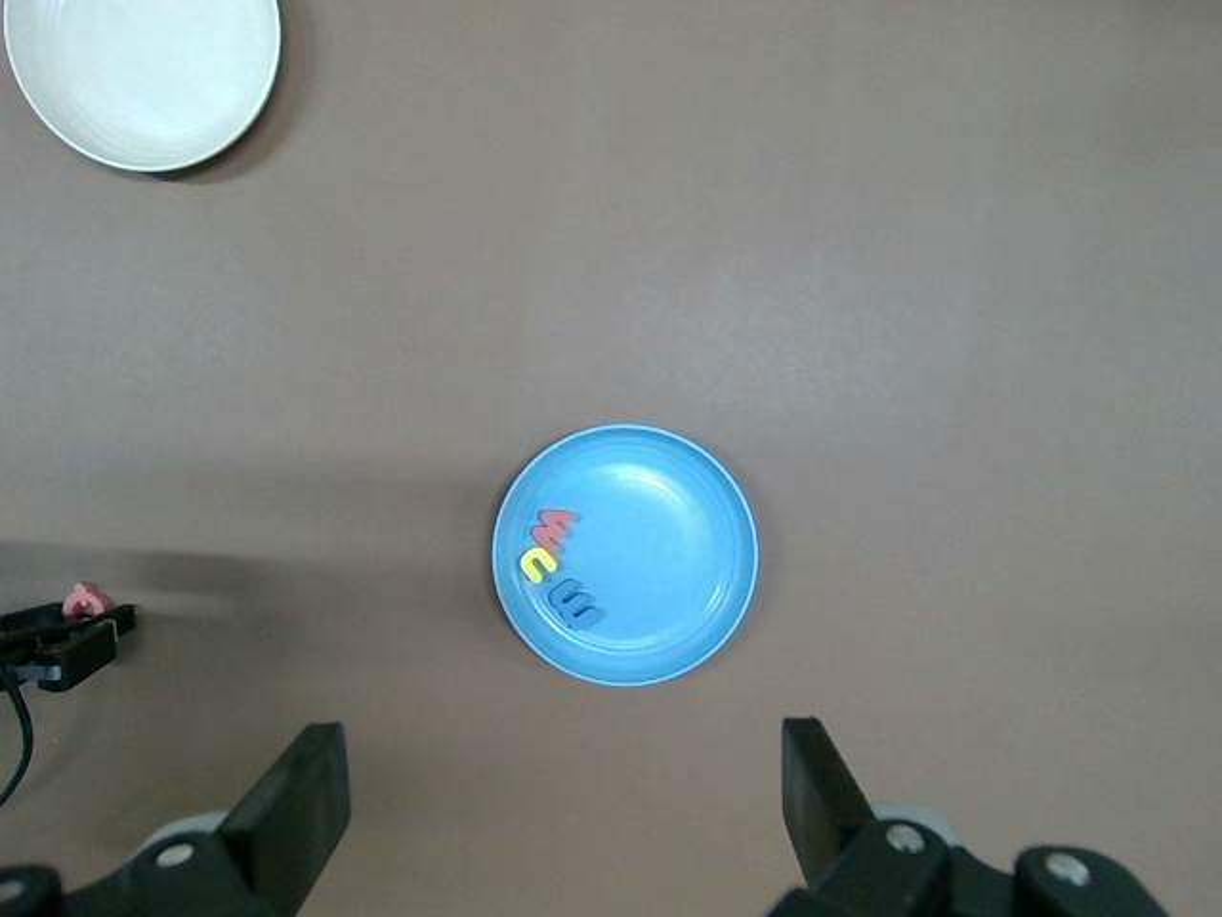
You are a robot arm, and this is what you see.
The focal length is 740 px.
Check whether the blue plate located at (625, 545) measures more than 5 in from side to side. Reply YES or NO.
YES.
